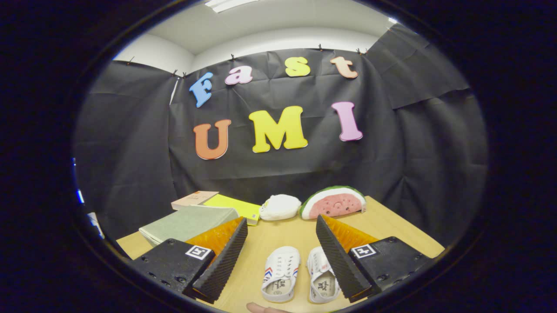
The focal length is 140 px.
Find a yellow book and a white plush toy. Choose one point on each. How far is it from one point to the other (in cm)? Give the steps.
Yellow book: at (246, 209), depth ≈ 57.0 cm
White plush toy: at (279, 208), depth ≈ 55.2 cm
Difference in the image plane ≈ 14.8 cm
Depth difference = 57.0 − 55.2 = 1.8 cm
Straight-line distance = √(difference in the image plane² + depth difference²) = √(14.8² + 1.8²) = 14.9 cm
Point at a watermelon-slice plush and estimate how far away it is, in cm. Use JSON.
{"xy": [335, 201], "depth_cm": 52.0}
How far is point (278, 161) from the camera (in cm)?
85.7
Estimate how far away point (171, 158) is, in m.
0.880
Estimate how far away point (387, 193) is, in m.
0.784
